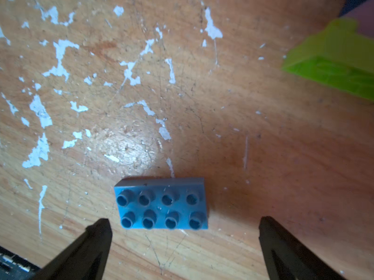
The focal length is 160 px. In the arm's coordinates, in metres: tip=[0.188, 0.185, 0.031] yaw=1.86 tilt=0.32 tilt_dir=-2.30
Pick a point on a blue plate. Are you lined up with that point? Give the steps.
Blue plate: at (161, 205)
Spot straight below the gripper: (188, 214)
Gap right in the image ≈ -0.019 m
Gap up in the image ≈ 0.004 m
Image right, in the arm's axes = (cos(yaw), sin(yaw)) = (cos(1.86), sin(1.86)) = (-0.285, 0.958)
Image up, in the arm's axes = (-sin(yaw), cos(yaw)) = (-0.958, -0.285)
Move = gap right × image right + gap up × image up = -0.019 × (-0.285, 0.958) + 0.004 × (-0.958, -0.285) = (0.002, -0.019) m
Goal = tip + move = (0.188, 0.185) + (0.002, -0.019) = (0.190, 0.166) m
Distance to move = √(0.002² + (-0.019)²) = 0.019 m
Lined up (within 0.02 m)? 0.019 < 0.02, so yes
